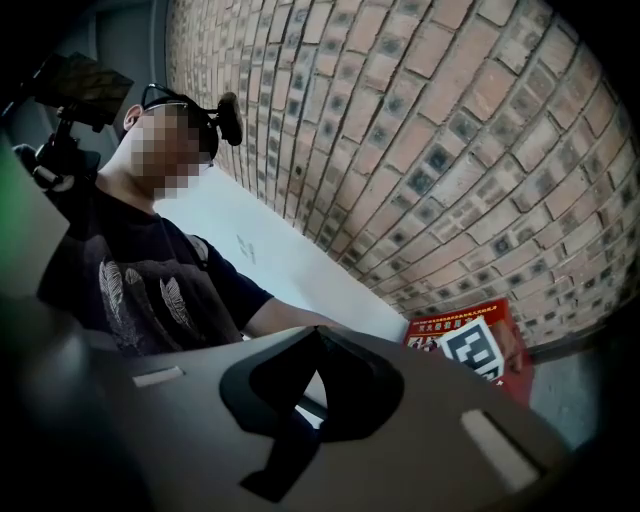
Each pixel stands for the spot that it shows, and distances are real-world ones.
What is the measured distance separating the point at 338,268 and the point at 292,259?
202 mm

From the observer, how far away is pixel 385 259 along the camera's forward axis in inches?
18.28

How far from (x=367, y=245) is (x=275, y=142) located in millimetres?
457

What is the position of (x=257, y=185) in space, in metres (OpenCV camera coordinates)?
(-0.279, -0.307, 0.633)

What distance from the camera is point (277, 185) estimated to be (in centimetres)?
55.5

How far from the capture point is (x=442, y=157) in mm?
212

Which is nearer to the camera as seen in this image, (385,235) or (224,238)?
(385,235)

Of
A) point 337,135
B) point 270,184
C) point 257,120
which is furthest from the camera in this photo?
point 270,184

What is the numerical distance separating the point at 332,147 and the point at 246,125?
381 millimetres

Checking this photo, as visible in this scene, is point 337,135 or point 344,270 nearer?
point 337,135

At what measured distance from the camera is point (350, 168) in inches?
13.72

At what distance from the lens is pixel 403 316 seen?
0.592 metres

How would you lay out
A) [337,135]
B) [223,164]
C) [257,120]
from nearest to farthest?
[337,135]
[257,120]
[223,164]

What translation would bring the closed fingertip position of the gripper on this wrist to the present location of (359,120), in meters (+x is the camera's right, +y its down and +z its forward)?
(0.097, -0.339, 0.152)

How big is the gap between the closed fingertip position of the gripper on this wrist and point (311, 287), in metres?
0.530

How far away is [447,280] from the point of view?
359 mm

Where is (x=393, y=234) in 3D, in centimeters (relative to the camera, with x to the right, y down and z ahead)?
(21.0, -5.0, 39.3)

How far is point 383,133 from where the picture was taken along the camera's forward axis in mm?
251

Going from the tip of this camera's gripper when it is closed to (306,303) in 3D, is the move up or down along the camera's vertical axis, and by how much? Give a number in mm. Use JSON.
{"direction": "down", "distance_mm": 165}

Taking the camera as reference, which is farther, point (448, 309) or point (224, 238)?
point (224, 238)

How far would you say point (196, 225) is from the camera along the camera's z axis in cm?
70.9

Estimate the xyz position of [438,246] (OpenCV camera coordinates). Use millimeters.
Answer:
(308, -15, 326)

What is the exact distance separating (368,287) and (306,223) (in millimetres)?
373

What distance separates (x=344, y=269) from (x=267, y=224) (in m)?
0.408

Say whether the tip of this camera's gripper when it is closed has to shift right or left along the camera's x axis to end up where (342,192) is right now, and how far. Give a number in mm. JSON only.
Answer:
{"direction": "right", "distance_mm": 77}

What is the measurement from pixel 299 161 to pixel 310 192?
4.14 inches

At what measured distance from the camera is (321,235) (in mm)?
588
